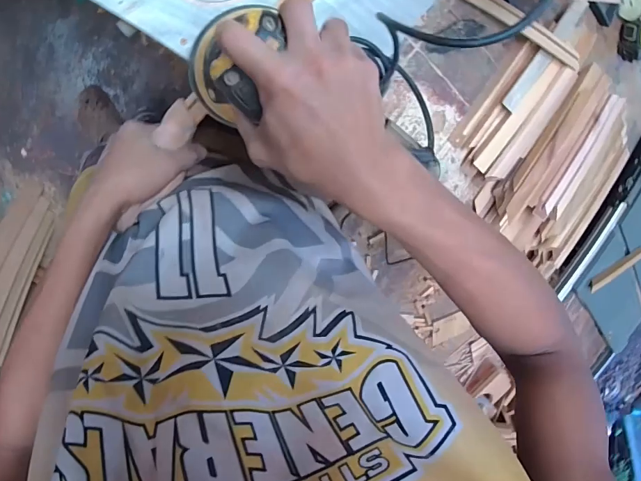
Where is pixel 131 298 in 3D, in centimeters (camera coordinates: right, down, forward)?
(-12.8, 4.0, 27.2)

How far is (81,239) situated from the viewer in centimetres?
31.5

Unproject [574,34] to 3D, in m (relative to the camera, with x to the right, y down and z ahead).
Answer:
(0.367, -0.291, 0.482)

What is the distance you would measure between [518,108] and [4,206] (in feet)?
4.382

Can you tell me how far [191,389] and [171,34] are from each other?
32.2 centimetres

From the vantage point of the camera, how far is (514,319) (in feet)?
0.964

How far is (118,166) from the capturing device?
34.6 cm

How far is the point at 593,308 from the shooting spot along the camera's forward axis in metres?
0.857

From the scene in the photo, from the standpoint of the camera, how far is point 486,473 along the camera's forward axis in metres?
0.197

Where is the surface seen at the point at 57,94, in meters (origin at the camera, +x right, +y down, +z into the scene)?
(-0.736, -0.416, 0.999)

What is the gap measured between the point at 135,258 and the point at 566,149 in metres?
0.536

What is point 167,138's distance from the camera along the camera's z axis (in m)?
0.376

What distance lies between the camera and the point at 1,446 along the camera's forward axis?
22.8 cm

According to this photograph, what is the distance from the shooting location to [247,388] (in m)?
0.234

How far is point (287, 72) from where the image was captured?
24.5cm
